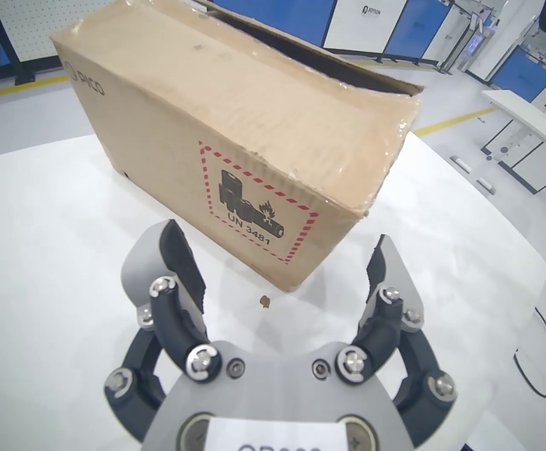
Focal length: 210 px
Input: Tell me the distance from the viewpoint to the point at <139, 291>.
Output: I'd say 8.5 cm.
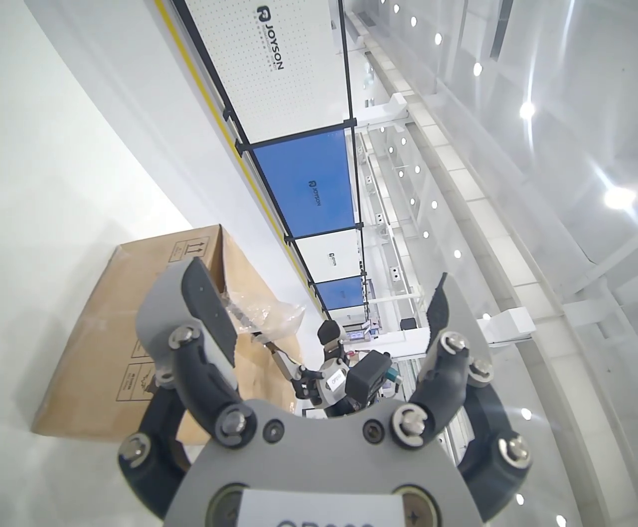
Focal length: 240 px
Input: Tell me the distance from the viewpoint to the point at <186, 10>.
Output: I'd say 146.7 cm.
